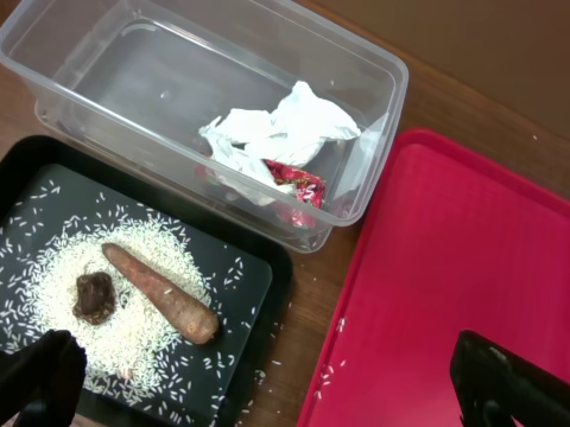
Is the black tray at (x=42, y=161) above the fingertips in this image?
yes
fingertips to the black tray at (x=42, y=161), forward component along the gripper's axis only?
0.275 m
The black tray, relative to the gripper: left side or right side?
left
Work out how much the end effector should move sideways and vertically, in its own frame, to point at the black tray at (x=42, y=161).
left by 0.213 m, down by 0.042 m
